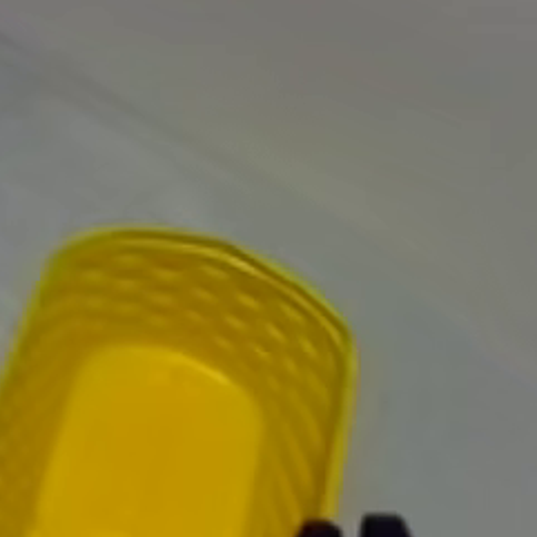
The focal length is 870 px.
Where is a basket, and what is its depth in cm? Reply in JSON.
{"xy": [154, 455], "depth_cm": 51.0}
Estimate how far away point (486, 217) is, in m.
0.619
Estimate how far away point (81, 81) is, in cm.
63.6
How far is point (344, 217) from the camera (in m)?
0.659
